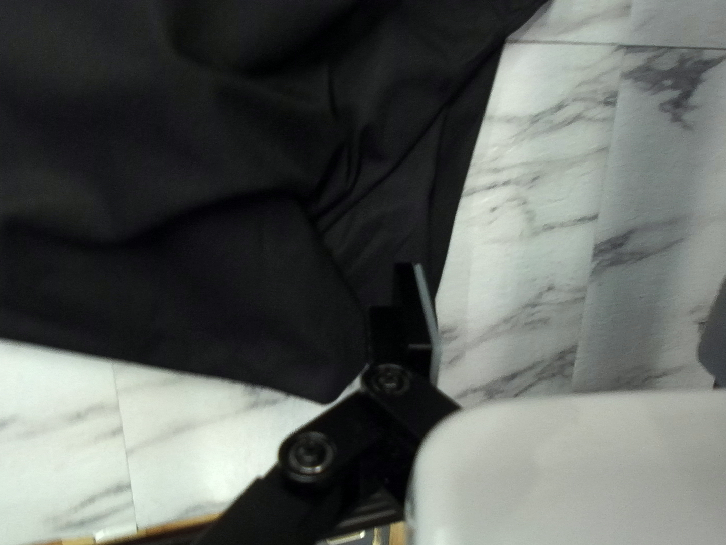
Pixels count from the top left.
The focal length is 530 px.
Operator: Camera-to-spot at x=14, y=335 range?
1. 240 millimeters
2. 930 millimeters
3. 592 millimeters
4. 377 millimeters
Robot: 1. 240 millimeters
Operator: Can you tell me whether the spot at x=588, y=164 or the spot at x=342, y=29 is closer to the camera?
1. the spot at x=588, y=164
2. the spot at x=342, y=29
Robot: 2. the spot at x=342, y=29
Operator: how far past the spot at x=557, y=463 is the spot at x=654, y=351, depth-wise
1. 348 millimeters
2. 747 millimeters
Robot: 1. 348 millimeters
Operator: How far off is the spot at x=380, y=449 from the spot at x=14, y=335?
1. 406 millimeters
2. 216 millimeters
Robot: 2. 216 millimeters
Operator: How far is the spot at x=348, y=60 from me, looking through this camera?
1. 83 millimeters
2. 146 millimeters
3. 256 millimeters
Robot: 3. 256 millimeters
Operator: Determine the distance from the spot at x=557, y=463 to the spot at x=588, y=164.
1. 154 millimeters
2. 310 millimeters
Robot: 2. 310 millimeters
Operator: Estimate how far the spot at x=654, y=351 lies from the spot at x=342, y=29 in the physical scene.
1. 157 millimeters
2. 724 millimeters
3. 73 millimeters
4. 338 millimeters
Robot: 4. 338 millimeters
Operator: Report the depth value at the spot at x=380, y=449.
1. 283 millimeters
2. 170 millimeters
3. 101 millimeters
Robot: 3. 101 millimeters
